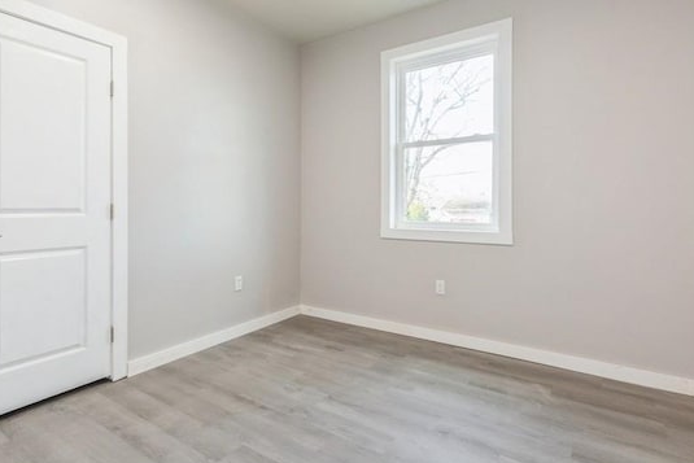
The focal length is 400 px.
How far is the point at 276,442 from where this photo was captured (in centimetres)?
189

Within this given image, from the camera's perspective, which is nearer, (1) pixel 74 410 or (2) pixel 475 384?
(1) pixel 74 410

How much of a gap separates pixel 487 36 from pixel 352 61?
3.97 ft

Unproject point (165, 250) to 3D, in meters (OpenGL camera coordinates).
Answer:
(-1.30, -0.14, -2.79)

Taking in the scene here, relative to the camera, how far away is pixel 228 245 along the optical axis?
10.9 ft

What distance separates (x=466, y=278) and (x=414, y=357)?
739 mm

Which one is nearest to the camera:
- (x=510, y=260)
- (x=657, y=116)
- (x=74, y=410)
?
(x=74, y=410)

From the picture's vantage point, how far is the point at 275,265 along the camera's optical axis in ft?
12.5

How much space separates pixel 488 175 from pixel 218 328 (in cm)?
247

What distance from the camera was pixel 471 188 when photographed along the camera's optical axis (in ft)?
10.6

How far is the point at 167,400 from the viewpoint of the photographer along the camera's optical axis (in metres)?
2.26

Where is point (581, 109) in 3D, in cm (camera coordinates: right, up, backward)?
(155, 82, -272)

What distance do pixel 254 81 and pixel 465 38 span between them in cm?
179

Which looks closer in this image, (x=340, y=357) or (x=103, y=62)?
(x=103, y=62)

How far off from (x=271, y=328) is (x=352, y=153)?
5.83 feet

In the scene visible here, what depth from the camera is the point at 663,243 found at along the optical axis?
8.31 feet

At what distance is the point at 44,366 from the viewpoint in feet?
7.10

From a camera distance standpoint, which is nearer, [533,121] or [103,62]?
[103,62]

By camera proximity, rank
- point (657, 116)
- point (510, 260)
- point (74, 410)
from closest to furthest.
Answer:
1. point (74, 410)
2. point (657, 116)
3. point (510, 260)

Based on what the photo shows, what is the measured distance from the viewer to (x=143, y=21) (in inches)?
101

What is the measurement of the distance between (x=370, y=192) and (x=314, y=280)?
1.08 m

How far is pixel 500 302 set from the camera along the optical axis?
10.1 ft

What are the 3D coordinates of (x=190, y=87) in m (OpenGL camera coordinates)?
(-1.19, 1.09, -2.90)
